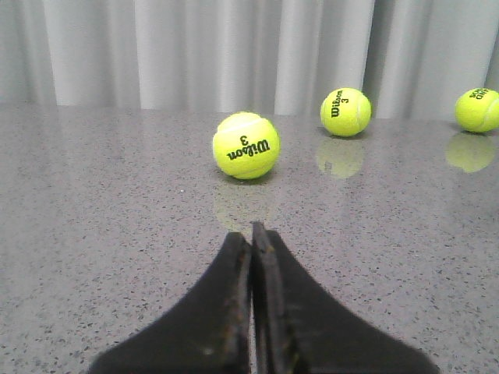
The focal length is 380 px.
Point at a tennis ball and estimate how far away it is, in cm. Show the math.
Location: (245, 145)
Edge pixels: (233, 177), (258, 114)
Size in the image = √((258 − 233)² + (177 − 114)²) = 68 px
Actual size ≈ 6.3 cm
Distance from the camera = focal length × actual size ÷ size in the image = 380 × 6.3 ÷ 68 = 35.2 cm
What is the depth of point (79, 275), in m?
0.23
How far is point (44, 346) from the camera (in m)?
0.19
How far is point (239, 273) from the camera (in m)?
0.09
